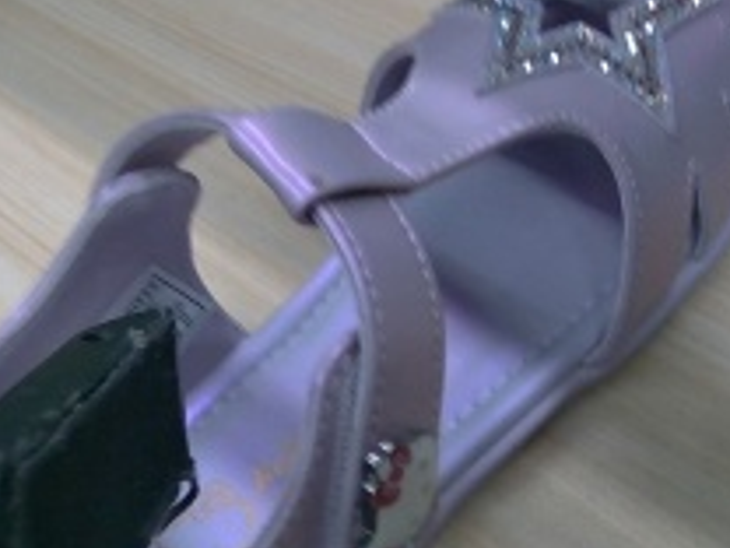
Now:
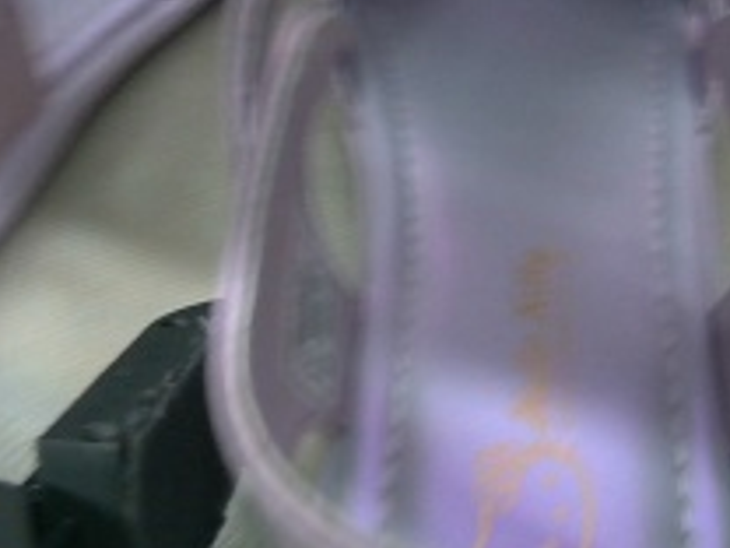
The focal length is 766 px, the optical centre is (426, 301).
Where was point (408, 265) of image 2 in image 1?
out of view
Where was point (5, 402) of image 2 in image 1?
out of view
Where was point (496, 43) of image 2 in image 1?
out of view
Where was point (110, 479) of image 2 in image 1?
on the gripper
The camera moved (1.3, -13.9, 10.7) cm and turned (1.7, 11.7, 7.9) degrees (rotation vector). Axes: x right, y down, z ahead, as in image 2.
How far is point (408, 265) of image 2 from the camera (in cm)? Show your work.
In image 1: out of view, so can't triangulate
Estimated depth ≈ 9.5 cm
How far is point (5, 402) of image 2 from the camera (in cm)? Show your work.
In image 1: out of view, so can't triangulate
Estimated depth ≈ 11.8 cm
